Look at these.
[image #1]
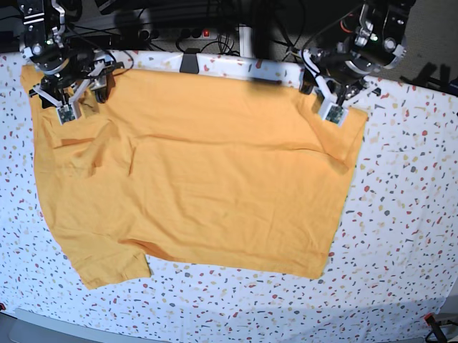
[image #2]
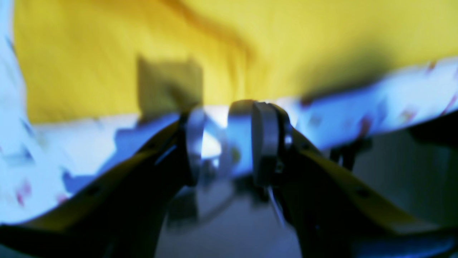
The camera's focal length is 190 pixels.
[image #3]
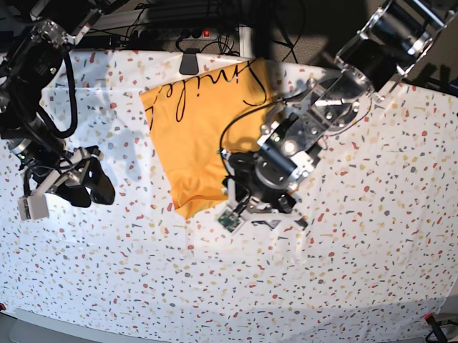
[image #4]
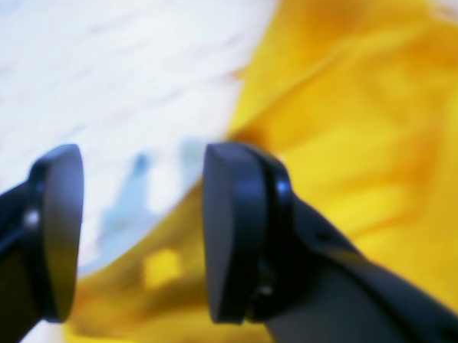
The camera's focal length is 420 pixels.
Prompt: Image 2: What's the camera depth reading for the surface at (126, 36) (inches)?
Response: 4.8 in.

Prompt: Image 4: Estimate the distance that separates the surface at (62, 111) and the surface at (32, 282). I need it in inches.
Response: 6.4 in.

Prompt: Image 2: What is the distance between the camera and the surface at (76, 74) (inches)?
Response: 4.8 in.

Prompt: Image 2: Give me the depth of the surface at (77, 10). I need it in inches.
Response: 4.5 in.

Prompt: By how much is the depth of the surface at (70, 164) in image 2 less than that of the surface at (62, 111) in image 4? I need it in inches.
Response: 3.9 in.

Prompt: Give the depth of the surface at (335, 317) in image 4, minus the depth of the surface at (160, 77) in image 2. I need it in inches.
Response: -2.1 in.

